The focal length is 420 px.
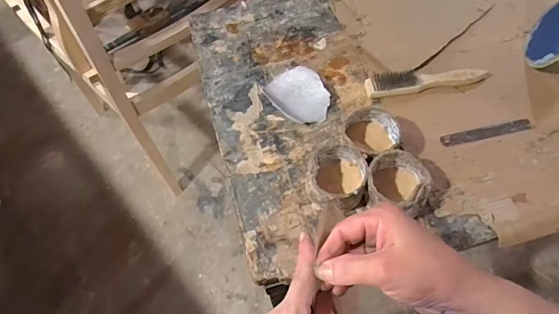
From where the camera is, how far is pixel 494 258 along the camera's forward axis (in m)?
1.327

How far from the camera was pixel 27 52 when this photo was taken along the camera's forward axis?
1.981 meters

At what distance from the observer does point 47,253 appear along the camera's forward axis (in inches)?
57.46

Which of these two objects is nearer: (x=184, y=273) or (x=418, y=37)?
(x=418, y=37)

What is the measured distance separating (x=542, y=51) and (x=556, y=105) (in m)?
0.095

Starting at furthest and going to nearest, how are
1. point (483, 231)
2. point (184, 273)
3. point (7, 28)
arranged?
point (7, 28), point (184, 273), point (483, 231)

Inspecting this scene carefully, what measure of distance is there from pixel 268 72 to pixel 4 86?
1.676m

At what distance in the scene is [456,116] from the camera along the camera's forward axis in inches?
25.82

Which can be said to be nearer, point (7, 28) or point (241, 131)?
point (241, 131)

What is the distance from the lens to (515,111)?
0.652m

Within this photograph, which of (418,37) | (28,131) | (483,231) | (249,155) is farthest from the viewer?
(28,131)

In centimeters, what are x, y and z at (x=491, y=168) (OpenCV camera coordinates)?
(30.4, 1.7, 59.5)

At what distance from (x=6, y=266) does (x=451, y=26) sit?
1.515 m

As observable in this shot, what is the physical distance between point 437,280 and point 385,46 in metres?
0.541

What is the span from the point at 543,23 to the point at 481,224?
0.377 m

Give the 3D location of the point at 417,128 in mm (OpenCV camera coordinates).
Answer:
(212, -45, 640)

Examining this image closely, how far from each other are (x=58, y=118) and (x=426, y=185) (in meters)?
1.657

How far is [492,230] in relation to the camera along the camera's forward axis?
0.552 m

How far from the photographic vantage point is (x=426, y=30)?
2.463ft

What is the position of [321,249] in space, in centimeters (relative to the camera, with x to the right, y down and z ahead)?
(3.3, 7.1, 33.1)

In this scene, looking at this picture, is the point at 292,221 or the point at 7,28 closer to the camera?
the point at 292,221

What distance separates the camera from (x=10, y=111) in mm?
1816

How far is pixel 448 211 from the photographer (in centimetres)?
57.2
